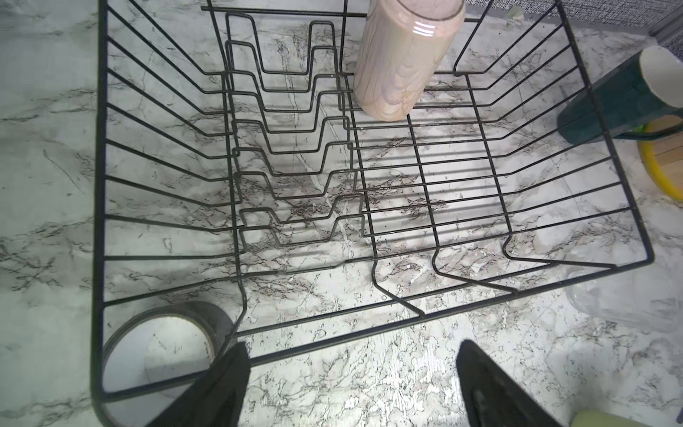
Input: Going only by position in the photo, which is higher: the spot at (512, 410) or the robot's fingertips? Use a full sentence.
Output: In the photo, the robot's fingertips appear higher than the spot at (512, 410).
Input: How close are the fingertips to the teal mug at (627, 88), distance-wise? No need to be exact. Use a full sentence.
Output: The gap between the jaw tips and the teal mug at (627, 88) is about 446 millimeters.
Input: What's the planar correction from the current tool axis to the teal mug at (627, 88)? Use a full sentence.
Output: The alignment correction needed for the teal mug at (627, 88) in the gripper's own frame is 345 millimeters to the right and 90 millimeters up.
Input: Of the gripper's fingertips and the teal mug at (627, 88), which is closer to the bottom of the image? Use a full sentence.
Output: The gripper's fingertips are closer to the bottom edge than the teal mug at (627, 88).
